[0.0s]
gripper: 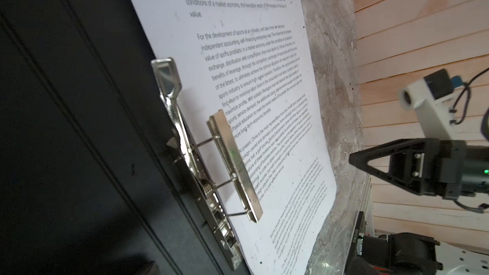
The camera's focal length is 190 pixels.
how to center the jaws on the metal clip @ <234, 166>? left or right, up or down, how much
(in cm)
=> 1.0cm to the left and 3.6cm up
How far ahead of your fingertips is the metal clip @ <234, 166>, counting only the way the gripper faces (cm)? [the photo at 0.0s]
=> 3.4cm
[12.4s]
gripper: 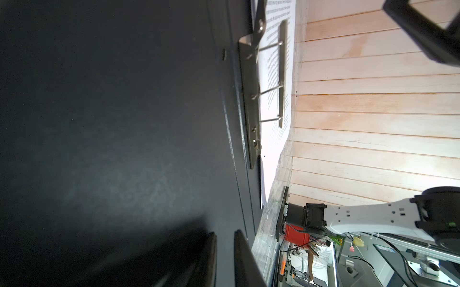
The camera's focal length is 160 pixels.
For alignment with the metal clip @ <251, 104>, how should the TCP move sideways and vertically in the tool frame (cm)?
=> 1.9cm to the right and 6.3cm up
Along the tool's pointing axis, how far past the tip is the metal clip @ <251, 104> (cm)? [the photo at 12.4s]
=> 4.6cm
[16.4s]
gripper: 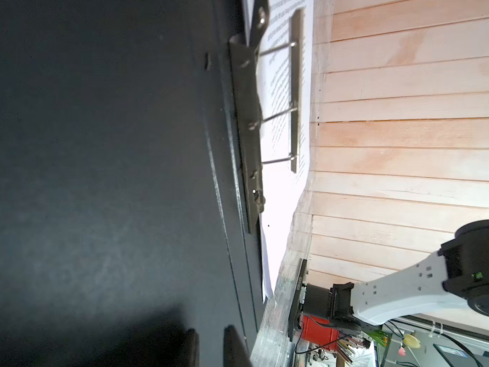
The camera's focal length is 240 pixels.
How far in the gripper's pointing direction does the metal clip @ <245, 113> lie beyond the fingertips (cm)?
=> 3.7cm
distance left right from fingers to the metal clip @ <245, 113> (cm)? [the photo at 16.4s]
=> 1.5cm to the right
